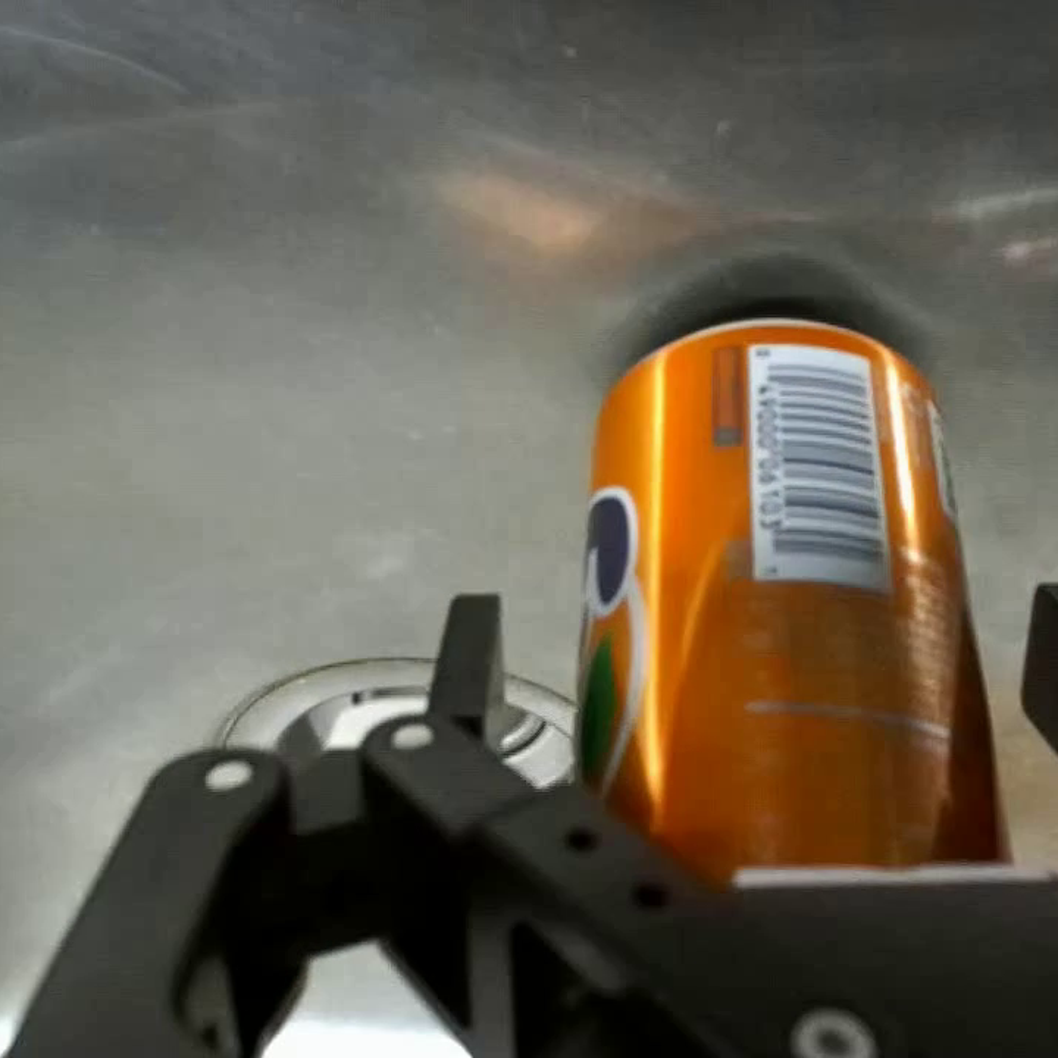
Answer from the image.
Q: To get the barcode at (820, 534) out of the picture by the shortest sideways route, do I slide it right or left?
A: Right.
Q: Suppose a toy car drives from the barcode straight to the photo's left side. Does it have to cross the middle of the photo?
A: Yes.
